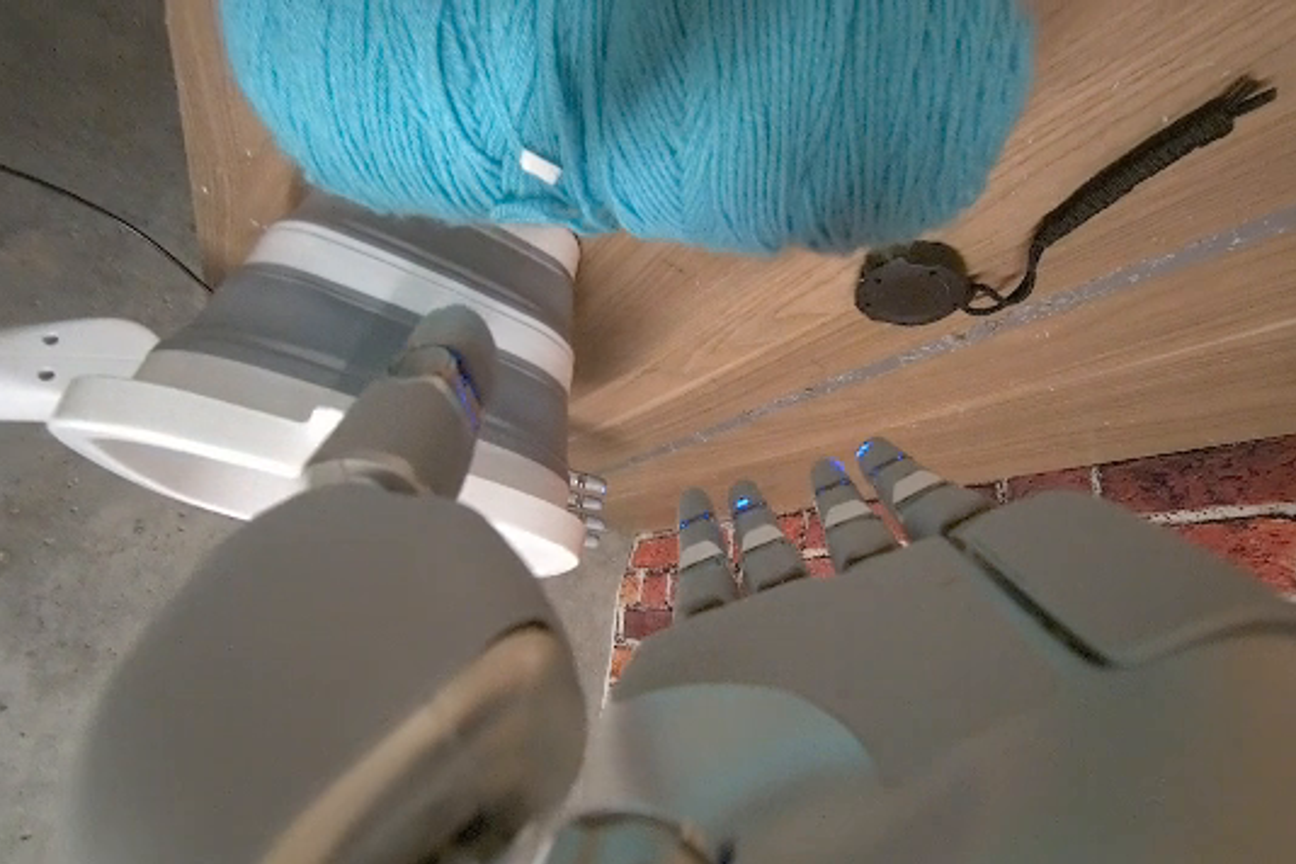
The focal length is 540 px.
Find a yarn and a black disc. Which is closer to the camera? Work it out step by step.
Yarn: pixel (646, 98), depth ≈ 18.0 cm
Black disc: pixel (916, 287), depth ≈ 32.9 cm
Comparison: 18.0 < 32.9
Answer: yarn
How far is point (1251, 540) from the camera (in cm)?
44.6
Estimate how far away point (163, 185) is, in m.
0.81
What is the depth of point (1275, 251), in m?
0.30
